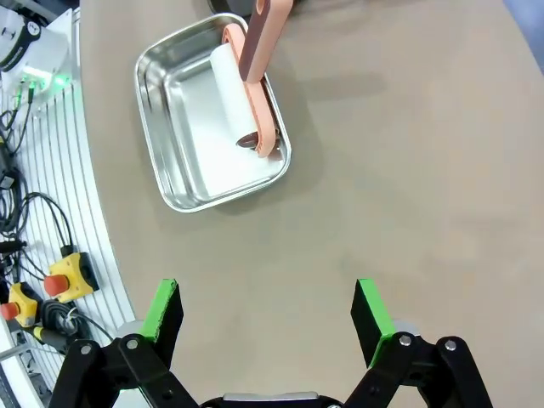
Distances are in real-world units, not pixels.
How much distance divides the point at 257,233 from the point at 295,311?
9.1 centimetres

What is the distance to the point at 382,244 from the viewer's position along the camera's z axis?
0.965 feet

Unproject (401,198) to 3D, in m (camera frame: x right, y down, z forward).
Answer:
(0.129, -0.010, 0.290)

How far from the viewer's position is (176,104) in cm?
32.7

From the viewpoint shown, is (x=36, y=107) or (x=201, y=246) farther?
(x=36, y=107)

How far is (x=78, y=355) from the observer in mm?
81

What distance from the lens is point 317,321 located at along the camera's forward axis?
30.5cm

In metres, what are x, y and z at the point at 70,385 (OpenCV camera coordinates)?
(-0.062, 0.054, 0.068)

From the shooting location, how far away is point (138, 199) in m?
0.338

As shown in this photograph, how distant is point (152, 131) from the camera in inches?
11.08

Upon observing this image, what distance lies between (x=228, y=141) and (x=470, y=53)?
301 mm

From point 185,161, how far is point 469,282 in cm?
33.5

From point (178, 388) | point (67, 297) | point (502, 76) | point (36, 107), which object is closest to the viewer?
point (178, 388)

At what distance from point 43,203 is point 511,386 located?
0.890 meters

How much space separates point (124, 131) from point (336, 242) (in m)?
0.281

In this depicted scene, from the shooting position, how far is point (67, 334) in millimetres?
496

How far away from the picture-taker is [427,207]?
28.6 centimetres

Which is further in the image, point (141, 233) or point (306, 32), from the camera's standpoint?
point (141, 233)

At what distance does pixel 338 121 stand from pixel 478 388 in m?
0.273

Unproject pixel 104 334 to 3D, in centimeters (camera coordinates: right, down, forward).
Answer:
(-33.7, 25.2, 51.6)

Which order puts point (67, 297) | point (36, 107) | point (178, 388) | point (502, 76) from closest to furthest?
point (178, 388), point (502, 76), point (67, 297), point (36, 107)

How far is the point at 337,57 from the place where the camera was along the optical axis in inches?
11.78
